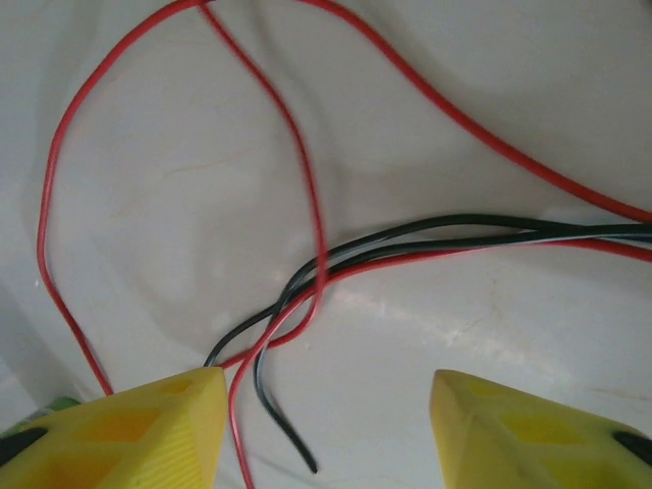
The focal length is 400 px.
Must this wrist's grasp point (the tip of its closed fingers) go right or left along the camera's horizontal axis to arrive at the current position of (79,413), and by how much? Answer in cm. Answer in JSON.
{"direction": "left", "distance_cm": 4.4}

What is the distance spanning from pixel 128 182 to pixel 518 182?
0.504 ft

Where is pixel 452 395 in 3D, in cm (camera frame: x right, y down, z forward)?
(2.6, 3.0, 8.0)

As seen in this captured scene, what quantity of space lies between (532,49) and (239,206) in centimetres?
10.8

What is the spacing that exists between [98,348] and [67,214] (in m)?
0.075

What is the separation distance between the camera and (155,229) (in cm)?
17.6

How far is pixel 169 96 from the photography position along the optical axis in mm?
153

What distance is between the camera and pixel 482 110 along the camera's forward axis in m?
0.114

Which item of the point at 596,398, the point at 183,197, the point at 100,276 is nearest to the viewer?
the point at 596,398

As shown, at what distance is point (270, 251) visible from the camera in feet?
0.512

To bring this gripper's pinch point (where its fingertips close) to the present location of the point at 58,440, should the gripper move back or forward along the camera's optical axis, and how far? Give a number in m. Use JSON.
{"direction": "back", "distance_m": 0.033}

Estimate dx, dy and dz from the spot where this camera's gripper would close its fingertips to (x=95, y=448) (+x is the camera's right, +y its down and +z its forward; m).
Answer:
(-0.036, -0.003, -0.035)

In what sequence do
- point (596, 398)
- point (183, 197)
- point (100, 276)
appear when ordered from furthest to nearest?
1. point (100, 276)
2. point (183, 197)
3. point (596, 398)

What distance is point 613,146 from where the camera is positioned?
105 millimetres

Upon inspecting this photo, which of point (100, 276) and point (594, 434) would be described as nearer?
point (594, 434)

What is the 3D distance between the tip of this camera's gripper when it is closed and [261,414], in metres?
0.105

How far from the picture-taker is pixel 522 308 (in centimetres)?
12.6

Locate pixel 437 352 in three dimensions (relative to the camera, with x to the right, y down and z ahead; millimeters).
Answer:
(40, 38, 141)

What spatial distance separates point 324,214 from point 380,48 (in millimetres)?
56

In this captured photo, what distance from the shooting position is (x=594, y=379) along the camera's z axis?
0.406 feet

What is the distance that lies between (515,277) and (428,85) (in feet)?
0.212

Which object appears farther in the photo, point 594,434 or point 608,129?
point 608,129

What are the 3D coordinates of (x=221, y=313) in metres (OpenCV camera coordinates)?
(-0.045, 0.030, 0.175)

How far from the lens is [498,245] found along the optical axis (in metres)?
0.121

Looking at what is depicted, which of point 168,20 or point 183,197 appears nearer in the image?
point 168,20

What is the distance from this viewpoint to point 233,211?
157 mm

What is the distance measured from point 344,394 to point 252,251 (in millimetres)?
69
